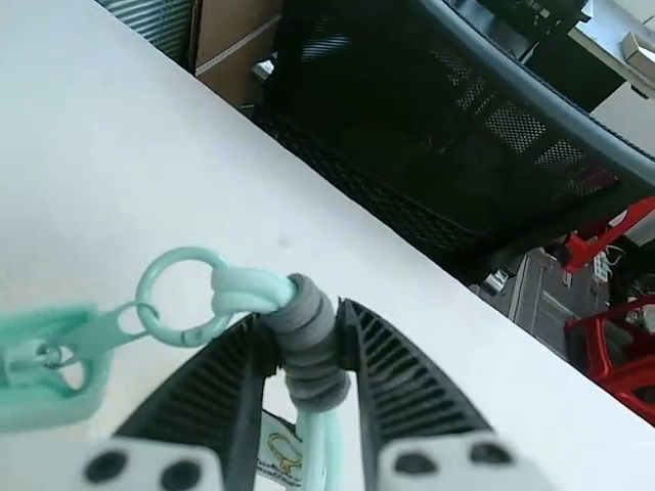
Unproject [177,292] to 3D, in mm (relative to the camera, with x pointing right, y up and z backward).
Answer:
(-125, -36, -362)

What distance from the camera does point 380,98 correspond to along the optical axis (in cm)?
55.7

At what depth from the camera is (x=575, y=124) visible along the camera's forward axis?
493mm

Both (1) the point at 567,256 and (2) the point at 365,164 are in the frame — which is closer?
(2) the point at 365,164

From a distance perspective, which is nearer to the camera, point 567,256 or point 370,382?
point 370,382

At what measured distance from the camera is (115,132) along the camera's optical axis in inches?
16.83

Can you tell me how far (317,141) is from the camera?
640mm

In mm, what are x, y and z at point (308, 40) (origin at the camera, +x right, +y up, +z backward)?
(-34, 244, -550)

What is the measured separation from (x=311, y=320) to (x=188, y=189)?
342 mm

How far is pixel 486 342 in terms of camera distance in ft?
1.57

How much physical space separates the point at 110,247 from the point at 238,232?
4.22 inches

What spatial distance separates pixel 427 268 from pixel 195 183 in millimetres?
256

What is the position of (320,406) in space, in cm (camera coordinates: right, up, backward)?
(-0.5, -4.5, -12.8)

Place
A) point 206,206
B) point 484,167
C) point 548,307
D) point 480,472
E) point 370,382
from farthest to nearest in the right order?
point 548,307
point 484,167
point 206,206
point 370,382
point 480,472

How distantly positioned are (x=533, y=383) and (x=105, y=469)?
47.8 cm

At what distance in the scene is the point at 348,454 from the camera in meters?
0.35

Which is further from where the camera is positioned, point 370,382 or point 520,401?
point 520,401

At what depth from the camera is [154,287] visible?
35.6 centimetres

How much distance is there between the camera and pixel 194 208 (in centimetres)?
41.7

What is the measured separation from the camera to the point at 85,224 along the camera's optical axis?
0.36 m

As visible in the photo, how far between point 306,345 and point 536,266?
1.95m

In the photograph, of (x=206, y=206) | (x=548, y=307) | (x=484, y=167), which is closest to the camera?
(x=206, y=206)

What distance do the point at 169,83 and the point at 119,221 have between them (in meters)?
0.20
